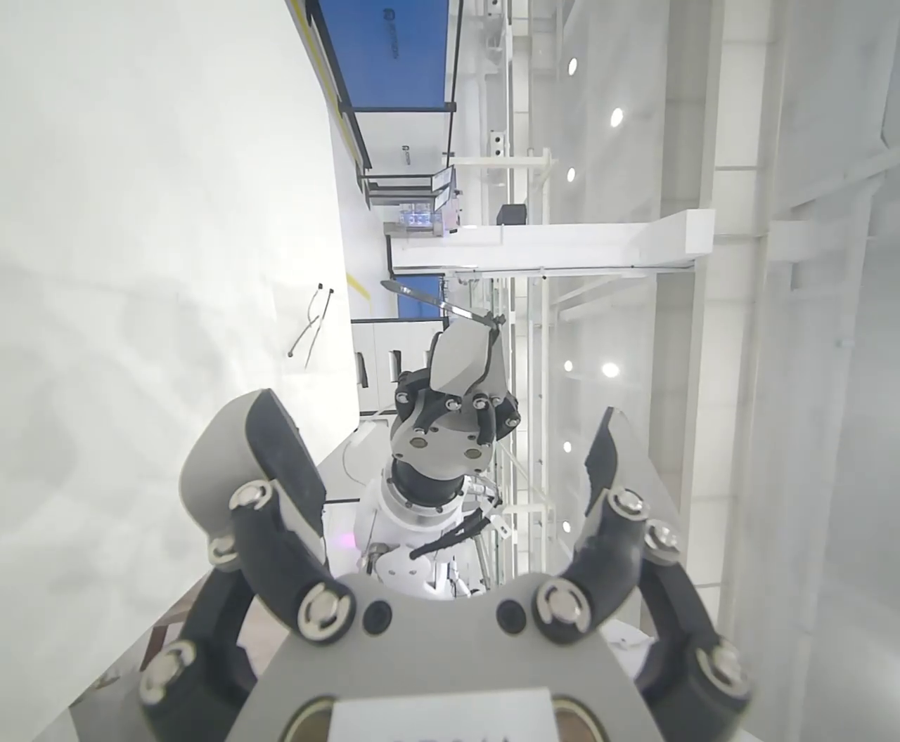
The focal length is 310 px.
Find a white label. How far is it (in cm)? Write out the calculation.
Pixel: (495, 714)
Opposite edges: (332, 715), (553, 715)
Span in the image = 553 - 332 = 221 px
Physical span ~ 3.3 cm
Distance from the camera = focal length * physical span / span in the image = 310 * 3.3 / 221 = 4.6 cm
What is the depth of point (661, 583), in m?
0.074
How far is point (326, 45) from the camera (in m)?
1.854
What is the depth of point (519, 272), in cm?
320.6
